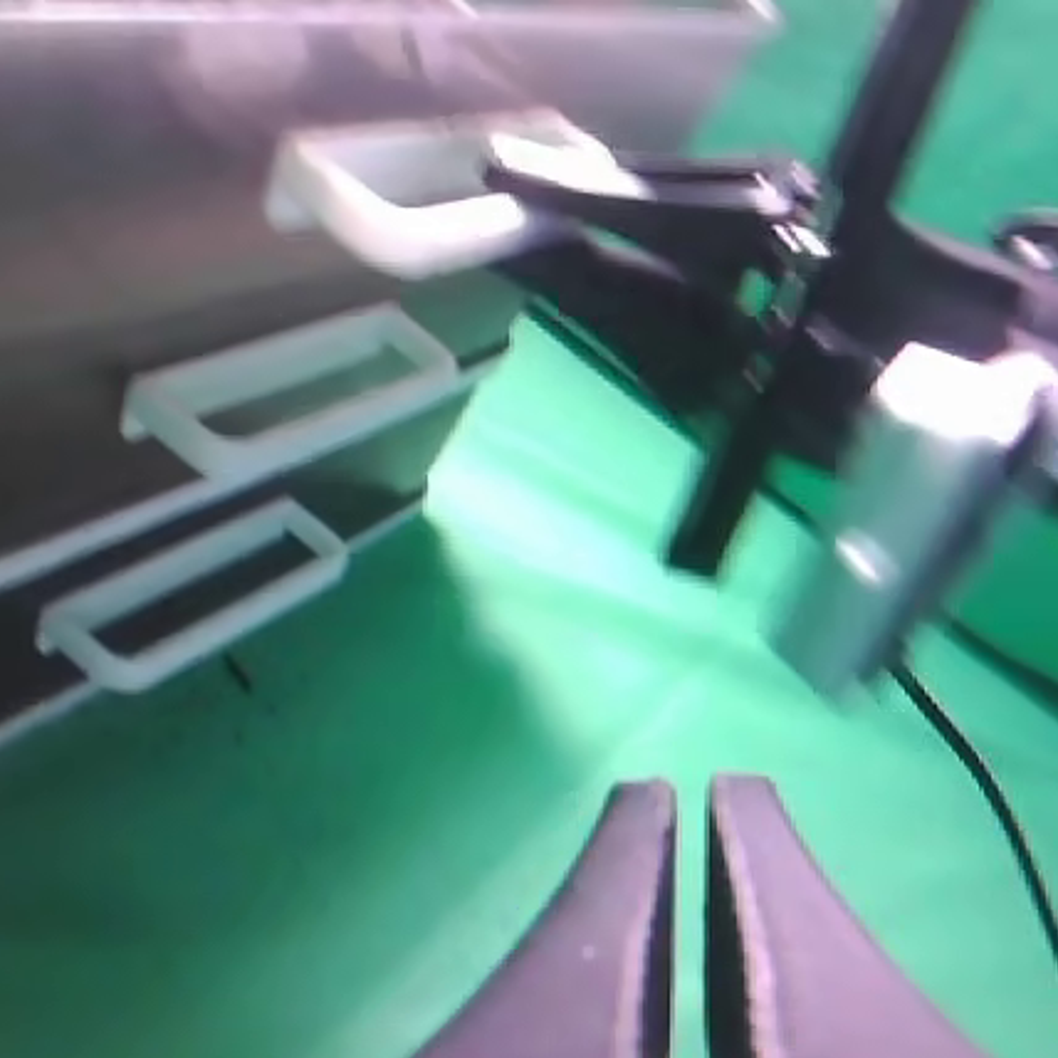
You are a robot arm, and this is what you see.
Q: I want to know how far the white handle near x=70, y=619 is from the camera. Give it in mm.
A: 364 millimeters
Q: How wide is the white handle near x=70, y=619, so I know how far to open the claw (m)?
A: 0.035 meters
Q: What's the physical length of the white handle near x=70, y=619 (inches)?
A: 3.9 inches
